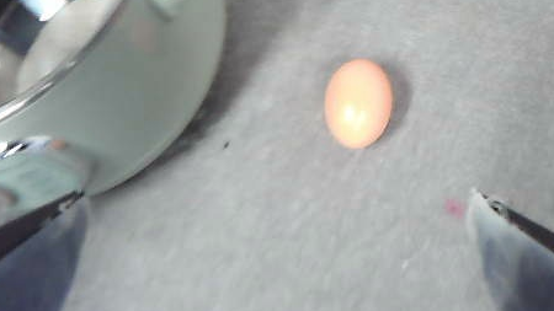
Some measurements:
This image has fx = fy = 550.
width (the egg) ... 4.3cm
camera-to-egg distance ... 33.9cm
